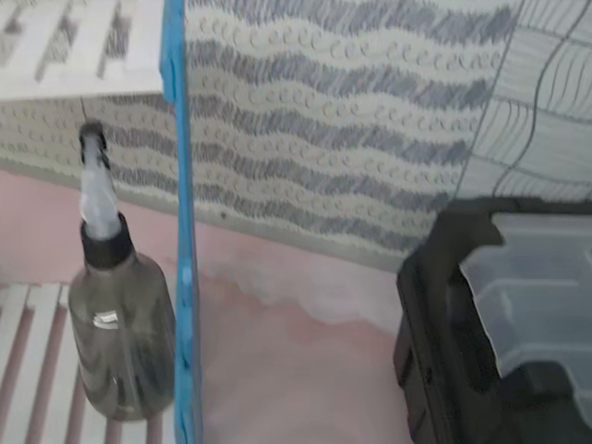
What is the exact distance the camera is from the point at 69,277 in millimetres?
497

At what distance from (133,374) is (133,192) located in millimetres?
314

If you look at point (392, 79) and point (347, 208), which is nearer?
point (392, 79)

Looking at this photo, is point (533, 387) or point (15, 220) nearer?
point (533, 387)

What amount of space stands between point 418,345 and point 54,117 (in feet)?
1.572

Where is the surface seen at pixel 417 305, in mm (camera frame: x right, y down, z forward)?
(79, 53, 373)

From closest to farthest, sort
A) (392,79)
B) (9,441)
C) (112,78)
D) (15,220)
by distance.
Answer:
(112,78) → (9,441) → (392,79) → (15,220)

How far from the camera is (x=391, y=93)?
465 mm

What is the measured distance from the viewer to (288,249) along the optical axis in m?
0.556

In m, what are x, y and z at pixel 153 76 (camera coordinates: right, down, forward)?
(-0.074, -0.070, 0.246)

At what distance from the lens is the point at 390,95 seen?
1.531 ft

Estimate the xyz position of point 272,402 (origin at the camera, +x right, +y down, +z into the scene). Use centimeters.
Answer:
(-2.4, 14.0, 43.0)

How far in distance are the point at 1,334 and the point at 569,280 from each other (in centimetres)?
43.2

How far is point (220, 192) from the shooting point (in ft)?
1.919

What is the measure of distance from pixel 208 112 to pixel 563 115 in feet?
1.026

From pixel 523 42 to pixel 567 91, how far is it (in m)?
0.053

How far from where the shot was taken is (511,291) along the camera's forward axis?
29.5cm

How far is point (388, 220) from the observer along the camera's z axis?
55.4 cm

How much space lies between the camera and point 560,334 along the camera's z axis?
0.277 m

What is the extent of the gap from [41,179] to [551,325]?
57.6 cm

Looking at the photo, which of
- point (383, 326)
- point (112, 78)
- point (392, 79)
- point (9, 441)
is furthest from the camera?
point (383, 326)

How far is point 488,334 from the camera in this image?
292mm

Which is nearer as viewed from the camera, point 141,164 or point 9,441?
point 9,441
